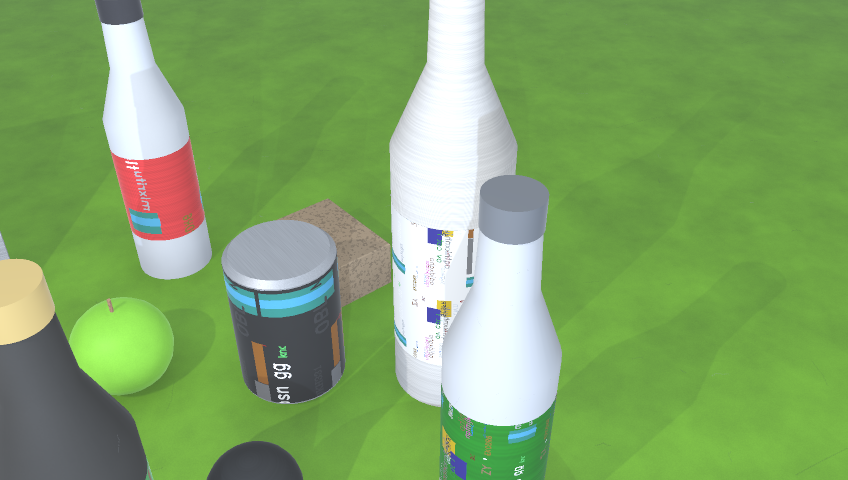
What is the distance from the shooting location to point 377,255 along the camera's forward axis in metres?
0.632

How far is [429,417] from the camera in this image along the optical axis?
0.541m

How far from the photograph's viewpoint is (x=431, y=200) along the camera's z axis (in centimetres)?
45.1

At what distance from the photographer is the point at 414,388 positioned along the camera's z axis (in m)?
0.549

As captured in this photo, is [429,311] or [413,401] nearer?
[429,311]

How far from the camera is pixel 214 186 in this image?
780 mm

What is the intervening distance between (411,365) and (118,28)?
31.0 cm

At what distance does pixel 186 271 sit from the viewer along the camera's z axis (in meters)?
0.663

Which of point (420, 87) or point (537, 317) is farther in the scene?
point (420, 87)

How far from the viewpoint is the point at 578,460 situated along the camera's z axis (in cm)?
51.2

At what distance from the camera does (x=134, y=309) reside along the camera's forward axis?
538 mm

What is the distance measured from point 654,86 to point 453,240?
0.599 meters

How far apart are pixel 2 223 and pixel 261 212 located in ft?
0.774

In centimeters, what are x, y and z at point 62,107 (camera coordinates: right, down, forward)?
(-42.0, -15.4, 91.9)

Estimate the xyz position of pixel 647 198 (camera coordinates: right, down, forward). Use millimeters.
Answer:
(216, -40, 764)

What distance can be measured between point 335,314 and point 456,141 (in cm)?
16.1

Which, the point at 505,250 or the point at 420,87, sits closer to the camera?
the point at 505,250

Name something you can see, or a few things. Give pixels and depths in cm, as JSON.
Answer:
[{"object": "can", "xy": [286, 310], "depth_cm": 49.6}]
